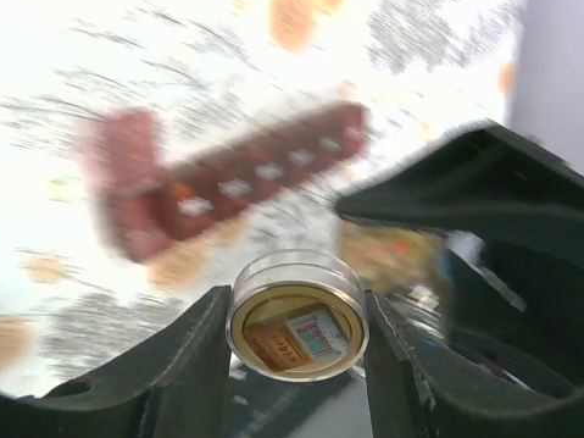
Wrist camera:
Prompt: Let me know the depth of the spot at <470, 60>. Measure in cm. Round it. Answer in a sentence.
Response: In this image, the depth of the spot at <470, 60> is roughly 50 cm.

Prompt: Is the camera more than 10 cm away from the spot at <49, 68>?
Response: Yes.

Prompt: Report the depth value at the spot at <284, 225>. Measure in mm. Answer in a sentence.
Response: Seen from the camera, the spot at <284, 225> lies at a depth of 361 mm.

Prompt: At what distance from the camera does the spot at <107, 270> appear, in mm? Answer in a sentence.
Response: Relative to the camera, the spot at <107, 270> sits at a depth of 264 mm.

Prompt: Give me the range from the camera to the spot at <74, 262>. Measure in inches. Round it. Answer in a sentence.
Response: Looking through the camera, the spot at <74, 262> is about 10 in away.

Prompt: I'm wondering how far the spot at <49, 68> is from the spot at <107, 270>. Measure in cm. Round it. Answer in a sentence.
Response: The real-world distance between the spot at <107, 270> and the spot at <49, 68> is approximately 11 cm.

